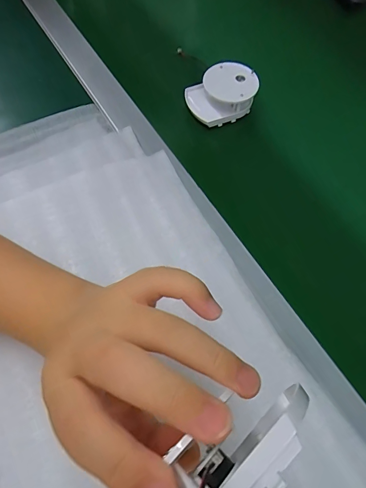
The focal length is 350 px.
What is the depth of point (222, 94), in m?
0.398
